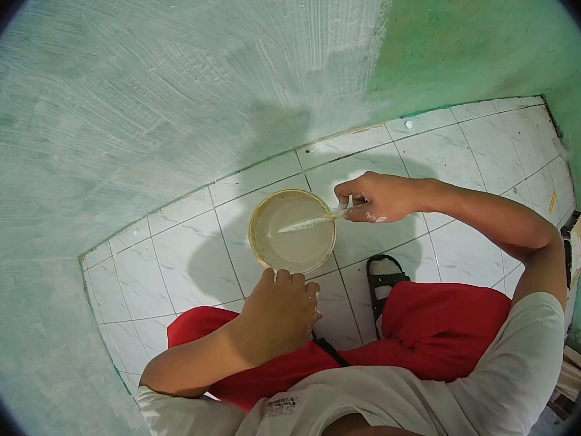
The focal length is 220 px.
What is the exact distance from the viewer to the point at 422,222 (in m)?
0.58

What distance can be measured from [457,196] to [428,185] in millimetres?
44

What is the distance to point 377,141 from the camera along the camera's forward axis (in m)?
0.61

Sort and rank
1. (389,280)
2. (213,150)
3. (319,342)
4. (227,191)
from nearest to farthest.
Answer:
1. (319,342)
2. (213,150)
3. (389,280)
4. (227,191)

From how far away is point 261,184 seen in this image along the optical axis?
2.144 ft

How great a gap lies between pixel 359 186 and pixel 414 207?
0.284 ft

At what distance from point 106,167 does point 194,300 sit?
520 millimetres

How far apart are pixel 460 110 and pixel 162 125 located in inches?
36.65

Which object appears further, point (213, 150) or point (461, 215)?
point (213, 150)

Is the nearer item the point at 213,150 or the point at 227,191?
the point at 213,150

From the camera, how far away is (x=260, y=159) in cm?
63.6

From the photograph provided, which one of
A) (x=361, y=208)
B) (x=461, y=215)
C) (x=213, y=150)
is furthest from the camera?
(x=213, y=150)

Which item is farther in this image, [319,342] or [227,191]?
[227,191]

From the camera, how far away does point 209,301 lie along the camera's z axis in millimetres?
673

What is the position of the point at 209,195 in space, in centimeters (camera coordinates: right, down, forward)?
(-26.0, -7.1, 68.1)

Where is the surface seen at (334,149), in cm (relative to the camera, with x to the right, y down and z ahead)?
(13.0, -20.3, 63.2)

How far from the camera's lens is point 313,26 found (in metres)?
0.21

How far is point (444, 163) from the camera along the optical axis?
22.73 inches

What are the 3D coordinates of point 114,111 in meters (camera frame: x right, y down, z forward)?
(-0.256, -0.154, 0.220)

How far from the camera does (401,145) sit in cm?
60.3

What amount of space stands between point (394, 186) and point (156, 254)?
0.78m

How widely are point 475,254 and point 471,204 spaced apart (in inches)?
20.37

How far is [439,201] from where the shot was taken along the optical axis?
0.24m
